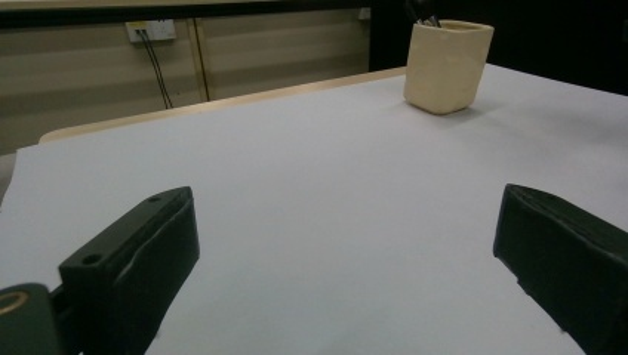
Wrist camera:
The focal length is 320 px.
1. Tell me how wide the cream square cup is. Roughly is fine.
About 0.10 metres.
